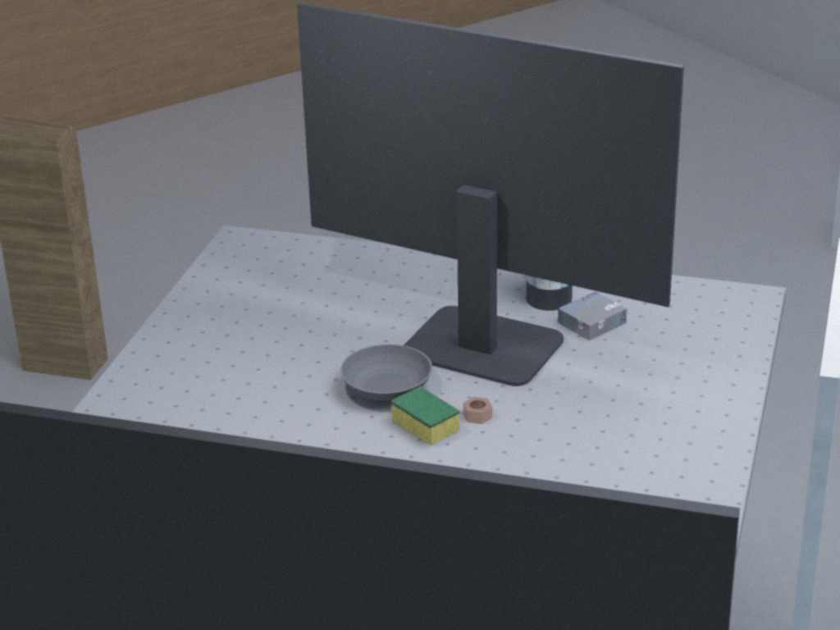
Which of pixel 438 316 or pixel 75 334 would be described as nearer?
pixel 438 316

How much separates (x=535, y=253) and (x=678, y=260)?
2.247 meters

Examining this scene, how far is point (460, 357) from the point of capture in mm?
2615

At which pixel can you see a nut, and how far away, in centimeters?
[477,410], 246.8 centimeters

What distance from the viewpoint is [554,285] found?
272.6 centimetres

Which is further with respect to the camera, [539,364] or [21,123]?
[21,123]

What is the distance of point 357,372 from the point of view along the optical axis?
101.47 inches

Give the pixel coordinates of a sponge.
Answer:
(426, 415)

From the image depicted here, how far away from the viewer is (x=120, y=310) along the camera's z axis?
4538 mm

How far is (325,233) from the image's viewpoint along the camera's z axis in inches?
192.61

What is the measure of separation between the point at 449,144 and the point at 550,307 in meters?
0.380

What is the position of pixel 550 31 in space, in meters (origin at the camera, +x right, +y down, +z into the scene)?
(0.481, -1.043, 6.224)

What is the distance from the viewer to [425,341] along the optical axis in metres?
2.658

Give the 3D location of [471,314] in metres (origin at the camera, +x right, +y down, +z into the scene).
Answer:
(0.079, -0.001, 2.600)

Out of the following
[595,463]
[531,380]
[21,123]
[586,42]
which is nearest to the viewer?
[595,463]

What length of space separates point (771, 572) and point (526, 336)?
3.782ft

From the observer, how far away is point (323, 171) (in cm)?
264.0

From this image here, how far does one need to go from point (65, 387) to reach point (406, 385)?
6.123ft

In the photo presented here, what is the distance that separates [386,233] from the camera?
2638mm
